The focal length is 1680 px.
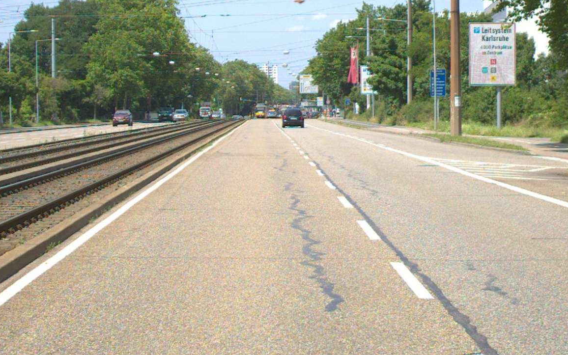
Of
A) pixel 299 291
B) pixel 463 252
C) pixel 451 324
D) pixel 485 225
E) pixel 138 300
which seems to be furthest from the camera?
pixel 485 225

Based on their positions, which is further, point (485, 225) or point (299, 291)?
point (485, 225)

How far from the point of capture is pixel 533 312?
41.7 ft

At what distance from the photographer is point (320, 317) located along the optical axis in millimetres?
12161

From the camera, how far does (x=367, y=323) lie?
11904 mm

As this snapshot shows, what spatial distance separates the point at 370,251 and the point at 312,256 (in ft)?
3.13

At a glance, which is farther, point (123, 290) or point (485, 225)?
point (485, 225)

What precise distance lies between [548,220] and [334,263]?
746 cm

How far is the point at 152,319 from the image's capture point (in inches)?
471

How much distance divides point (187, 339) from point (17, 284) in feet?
11.5

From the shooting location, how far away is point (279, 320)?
1194cm

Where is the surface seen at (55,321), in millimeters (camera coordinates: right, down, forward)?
(-1597, 998, 11795)

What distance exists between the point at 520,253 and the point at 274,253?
2591 mm

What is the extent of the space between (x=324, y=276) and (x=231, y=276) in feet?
2.79

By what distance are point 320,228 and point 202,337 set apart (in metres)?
10.1

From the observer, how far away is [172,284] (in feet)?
47.5

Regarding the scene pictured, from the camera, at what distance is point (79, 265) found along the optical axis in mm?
15690

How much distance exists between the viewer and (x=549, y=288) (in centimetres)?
1435

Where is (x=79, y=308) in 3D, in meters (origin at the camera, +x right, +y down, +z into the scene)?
(-1.52, 0.97, 12.59)

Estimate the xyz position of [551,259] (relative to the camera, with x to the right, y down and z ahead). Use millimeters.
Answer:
(2714, 833, 17119)

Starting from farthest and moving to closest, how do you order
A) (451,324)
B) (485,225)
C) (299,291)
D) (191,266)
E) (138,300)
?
1. (485,225)
2. (191,266)
3. (299,291)
4. (138,300)
5. (451,324)

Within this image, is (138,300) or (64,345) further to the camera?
(138,300)

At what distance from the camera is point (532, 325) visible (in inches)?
472
